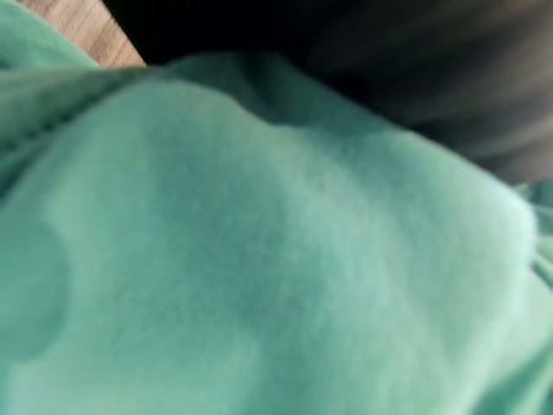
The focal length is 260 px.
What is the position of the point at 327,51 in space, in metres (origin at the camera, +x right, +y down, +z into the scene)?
(0.010, -0.036, 0.058)

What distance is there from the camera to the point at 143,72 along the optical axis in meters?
0.060

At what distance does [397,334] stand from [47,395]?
0.210 ft

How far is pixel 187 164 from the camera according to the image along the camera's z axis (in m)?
0.053

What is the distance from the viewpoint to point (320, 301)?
5.3 centimetres

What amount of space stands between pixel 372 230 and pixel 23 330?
0.068m

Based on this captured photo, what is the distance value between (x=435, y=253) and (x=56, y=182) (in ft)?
0.256

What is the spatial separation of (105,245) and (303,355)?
0.146ft

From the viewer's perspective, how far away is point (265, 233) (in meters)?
0.054

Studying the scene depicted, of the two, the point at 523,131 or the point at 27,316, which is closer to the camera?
the point at 27,316

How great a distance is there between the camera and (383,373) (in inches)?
2.07

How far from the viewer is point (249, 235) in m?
0.054

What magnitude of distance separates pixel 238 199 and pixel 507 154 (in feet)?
0.247

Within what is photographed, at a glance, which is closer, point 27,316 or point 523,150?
point 27,316

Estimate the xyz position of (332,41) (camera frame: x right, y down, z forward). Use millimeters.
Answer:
(10, -37, 55)

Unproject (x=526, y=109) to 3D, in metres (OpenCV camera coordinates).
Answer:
(0.057, -0.025, 0.061)

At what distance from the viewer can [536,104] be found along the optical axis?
0.199ft

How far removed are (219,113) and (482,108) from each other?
0.060 m

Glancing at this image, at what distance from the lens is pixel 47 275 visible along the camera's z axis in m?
0.048

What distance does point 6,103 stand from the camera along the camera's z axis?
5.3 cm
